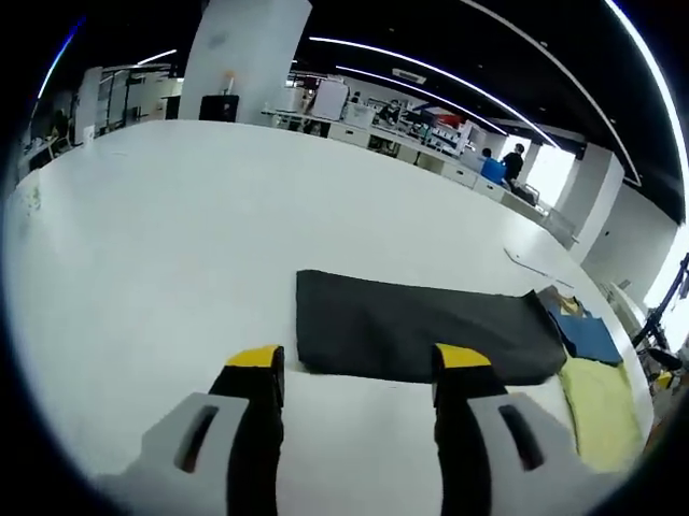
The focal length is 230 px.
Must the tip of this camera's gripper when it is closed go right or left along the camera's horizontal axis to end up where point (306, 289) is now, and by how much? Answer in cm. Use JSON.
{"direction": "left", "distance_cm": 3.6}

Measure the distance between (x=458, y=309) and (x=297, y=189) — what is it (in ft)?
0.90

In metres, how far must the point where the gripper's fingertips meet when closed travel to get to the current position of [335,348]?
0.02

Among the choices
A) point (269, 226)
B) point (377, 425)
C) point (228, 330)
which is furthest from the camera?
point (269, 226)

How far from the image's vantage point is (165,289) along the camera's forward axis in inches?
4.95

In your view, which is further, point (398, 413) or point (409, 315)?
point (409, 315)

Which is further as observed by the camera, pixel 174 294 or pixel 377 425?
pixel 174 294

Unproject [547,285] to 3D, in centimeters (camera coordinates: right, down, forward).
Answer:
(38.9, 6.7, 33.3)

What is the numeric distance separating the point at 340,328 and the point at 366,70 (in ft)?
22.46

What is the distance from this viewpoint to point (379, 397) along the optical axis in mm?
118

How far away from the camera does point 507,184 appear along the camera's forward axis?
216.1 cm

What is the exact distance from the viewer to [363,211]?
0.33m

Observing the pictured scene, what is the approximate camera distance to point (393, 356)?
0.14 m

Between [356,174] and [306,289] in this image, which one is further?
[356,174]

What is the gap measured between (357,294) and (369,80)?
6884 millimetres

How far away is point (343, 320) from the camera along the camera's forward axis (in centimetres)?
15.9

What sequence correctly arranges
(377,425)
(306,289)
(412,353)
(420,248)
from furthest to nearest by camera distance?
(420,248) > (306,289) > (412,353) > (377,425)

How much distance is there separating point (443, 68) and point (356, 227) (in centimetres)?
509.0

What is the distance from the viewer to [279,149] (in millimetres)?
507

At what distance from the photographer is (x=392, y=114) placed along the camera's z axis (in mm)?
4904

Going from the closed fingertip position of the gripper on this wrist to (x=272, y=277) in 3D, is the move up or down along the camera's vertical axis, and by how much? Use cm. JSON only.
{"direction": "up", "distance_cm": 3.0}

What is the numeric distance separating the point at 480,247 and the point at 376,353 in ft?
1.02

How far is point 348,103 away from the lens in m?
1.83

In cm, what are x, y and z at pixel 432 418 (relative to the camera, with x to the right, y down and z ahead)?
(4.9, 10.6, 11.0)

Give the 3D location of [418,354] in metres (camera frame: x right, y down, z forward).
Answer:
(0.046, 0.075, 0.150)

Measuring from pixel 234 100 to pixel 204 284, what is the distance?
7.565 feet

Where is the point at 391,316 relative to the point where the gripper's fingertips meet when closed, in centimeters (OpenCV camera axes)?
(3.1, 0.1, 5.1)
